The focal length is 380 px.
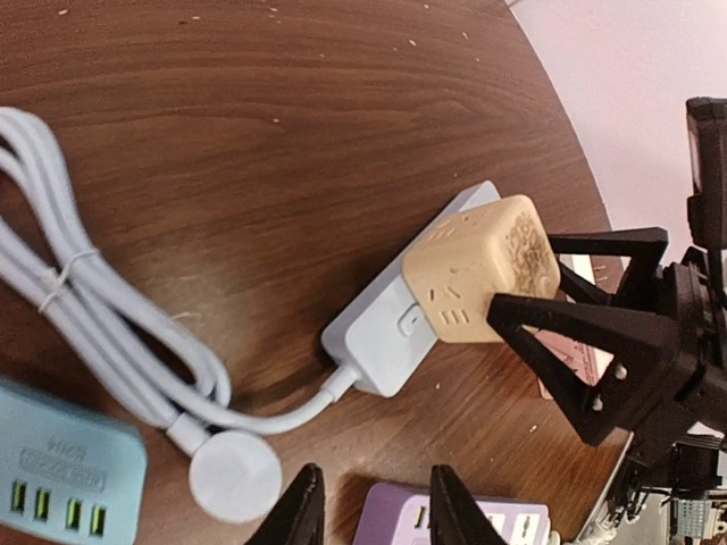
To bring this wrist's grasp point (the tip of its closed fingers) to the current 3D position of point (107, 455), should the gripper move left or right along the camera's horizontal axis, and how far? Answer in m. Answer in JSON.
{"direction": "left", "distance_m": 0.095}

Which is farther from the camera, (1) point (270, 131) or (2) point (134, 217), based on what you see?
(1) point (270, 131)

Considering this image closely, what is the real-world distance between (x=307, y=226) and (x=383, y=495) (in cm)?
15.2

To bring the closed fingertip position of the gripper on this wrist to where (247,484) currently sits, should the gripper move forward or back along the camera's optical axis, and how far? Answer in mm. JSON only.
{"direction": "forward", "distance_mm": 34}

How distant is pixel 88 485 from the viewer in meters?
0.096

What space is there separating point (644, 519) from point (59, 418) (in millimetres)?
778

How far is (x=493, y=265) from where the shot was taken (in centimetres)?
15.4

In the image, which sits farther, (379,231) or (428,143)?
(428,143)

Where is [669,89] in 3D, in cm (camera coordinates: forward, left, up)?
(40.3, -44.6, 29.2)

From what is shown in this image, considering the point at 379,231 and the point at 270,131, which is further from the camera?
the point at 379,231

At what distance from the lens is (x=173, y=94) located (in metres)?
0.170

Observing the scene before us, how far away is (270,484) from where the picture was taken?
13.2 cm

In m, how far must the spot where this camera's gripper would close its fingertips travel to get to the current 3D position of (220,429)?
0.079

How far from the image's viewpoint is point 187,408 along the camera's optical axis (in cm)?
13.1

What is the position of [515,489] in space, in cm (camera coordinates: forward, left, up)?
(26.8, -11.7, -16.9)

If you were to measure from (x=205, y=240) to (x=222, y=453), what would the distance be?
9.8 centimetres

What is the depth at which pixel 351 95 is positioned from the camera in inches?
9.57

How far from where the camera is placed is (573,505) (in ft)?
1.055

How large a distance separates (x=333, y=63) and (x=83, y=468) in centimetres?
27.3

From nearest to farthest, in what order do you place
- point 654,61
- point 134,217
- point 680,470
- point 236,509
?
point 236,509 → point 134,217 → point 680,470 → point 654,61

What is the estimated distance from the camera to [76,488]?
0.305 feet

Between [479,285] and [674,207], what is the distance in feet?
1.704

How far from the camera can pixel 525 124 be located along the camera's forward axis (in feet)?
1.293

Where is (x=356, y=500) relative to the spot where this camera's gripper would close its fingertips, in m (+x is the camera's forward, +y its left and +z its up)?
(0.096, 0.010, -0.067)

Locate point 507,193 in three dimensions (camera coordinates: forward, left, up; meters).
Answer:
(0.332, -0.124, 0.083)

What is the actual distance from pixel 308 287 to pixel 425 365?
90 mm

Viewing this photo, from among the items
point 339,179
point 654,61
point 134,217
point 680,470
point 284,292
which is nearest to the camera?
point 134,217
